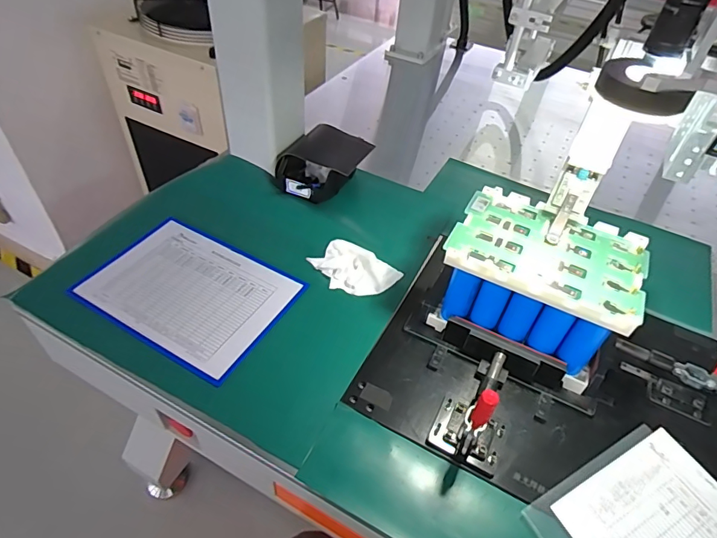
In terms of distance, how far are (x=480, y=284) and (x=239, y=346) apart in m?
0.354

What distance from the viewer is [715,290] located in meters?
0.812

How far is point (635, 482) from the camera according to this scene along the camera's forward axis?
56.1 cm

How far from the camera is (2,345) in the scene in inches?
59.17

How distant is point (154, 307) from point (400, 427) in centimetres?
40.6

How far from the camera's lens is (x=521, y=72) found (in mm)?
476

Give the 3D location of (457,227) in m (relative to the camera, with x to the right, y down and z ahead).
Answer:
(0.137, -0.058, 0.633)

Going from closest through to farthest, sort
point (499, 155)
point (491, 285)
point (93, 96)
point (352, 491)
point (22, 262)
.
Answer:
point (352, 491) < point (491, 285) < point (499, 155) < point (93, 96) < point (22, 262)

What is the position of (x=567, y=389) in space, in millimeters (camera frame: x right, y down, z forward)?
(290, 168, 635)

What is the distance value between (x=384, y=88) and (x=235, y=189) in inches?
33.18

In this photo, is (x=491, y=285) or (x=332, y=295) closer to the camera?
(x=491, y=285)

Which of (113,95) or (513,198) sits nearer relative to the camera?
(513,198)

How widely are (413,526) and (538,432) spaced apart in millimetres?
205

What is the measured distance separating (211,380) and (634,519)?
0.549m

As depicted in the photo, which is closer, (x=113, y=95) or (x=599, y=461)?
(x=599, y=461)

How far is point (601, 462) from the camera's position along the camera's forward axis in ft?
1.891

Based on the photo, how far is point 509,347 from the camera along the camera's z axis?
629mm

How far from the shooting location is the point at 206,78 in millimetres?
1201

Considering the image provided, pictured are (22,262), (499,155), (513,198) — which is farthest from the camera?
(22,262)

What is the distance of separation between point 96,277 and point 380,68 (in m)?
1.116

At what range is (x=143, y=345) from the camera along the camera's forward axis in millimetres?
653

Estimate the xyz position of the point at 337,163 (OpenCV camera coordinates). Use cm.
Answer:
(-4.3, -21.0, 91.3)

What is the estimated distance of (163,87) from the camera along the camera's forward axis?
1.272m
